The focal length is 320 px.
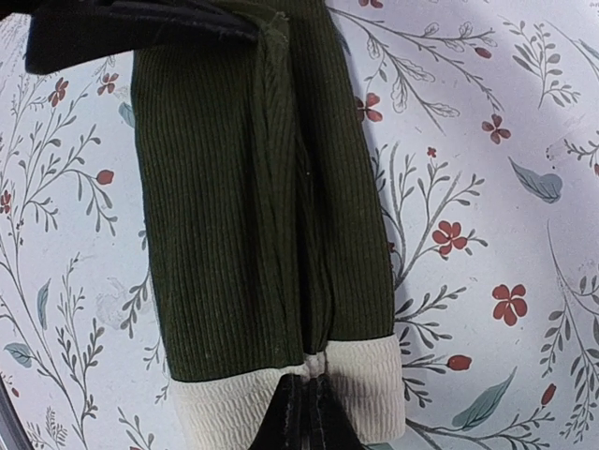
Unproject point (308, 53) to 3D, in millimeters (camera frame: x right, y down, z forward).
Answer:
(3, -65, 112)

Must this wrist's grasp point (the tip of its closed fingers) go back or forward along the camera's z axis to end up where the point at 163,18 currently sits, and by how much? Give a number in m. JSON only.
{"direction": "back", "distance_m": 0.019}

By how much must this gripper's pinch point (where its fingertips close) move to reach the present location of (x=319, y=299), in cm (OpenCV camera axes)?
(0.4, -2.9, 0.3)

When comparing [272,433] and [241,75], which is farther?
[241,75]

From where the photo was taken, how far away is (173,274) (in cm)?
10.0

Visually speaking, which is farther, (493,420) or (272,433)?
(493,420)

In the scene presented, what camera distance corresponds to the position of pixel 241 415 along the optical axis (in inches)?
3.64

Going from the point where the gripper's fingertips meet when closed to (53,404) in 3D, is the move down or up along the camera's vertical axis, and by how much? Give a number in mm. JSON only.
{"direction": "down", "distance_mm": 48}

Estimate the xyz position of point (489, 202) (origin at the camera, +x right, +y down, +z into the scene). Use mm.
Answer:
(71, -8, 105)

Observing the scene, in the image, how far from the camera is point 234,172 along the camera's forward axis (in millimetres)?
103

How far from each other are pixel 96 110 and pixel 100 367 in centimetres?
12.8

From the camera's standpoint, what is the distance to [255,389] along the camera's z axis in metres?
0.094

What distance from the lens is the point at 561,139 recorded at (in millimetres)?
103

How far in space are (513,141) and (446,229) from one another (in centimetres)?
4.9

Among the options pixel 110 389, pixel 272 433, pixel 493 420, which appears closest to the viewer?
pixel 272 433

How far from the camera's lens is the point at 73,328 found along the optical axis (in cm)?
12.2

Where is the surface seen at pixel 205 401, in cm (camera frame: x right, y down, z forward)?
(-3.2, 6.0, 9.3)

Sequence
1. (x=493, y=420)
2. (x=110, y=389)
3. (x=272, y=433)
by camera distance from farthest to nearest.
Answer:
(x=110, y=389), (x=493, y=420), (x=272, y=433)

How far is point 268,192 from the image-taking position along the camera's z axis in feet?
0.331

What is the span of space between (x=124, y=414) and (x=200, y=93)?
14.4 cm

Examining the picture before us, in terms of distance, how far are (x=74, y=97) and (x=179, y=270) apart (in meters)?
0.131

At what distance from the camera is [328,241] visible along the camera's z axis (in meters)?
0.101

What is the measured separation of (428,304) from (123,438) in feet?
0.494

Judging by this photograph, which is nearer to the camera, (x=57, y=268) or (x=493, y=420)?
(x=493, y=420)

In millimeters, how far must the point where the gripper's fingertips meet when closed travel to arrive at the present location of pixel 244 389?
20

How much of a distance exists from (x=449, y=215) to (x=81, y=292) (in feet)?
0.533

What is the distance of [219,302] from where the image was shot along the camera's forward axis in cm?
9.7
